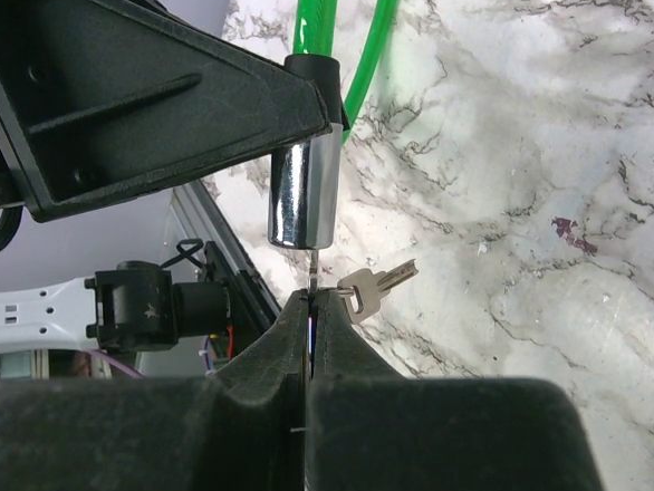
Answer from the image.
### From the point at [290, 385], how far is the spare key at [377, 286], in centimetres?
Approximately 9.1 cm.

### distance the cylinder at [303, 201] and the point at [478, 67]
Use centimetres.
Approximately 17.2 cm.

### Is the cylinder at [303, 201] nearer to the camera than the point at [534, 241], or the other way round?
The cylinder at [303, 201].

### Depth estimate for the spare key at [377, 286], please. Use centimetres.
Approximately 16.0 cm.

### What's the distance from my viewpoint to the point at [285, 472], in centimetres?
Approximately 6.3 cm.

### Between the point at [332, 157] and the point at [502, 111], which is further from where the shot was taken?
The point at [502, 111].

